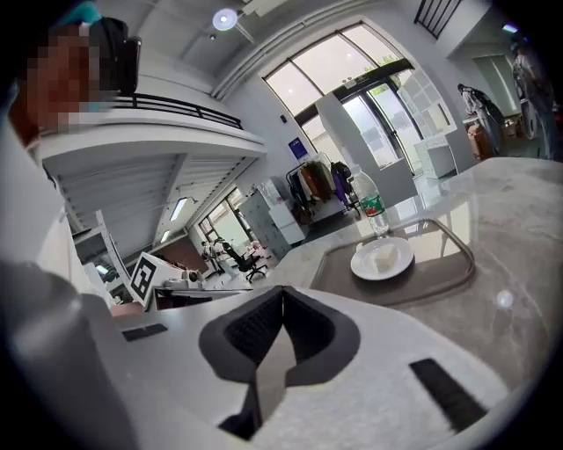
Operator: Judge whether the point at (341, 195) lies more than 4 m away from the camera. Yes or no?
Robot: no
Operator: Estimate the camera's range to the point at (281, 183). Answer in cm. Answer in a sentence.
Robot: The distance from the camera to the point at (281, 183) is 329.8 cm.
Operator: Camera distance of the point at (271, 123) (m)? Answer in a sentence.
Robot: The range from the camera to the point at (271, 123) is 2.944 m.
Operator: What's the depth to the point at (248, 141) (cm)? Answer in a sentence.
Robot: The range from the camera to the point at (248, 141) is 278.3 cm.
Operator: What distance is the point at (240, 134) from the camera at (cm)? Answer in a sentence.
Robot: The distance between the lens and the point at (240, 134) is 244.6 cm.
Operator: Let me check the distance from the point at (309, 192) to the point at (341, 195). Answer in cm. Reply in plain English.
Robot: Straight-line distance, the point at (309, 192) to the point at (341, 195): 66.6 cm.
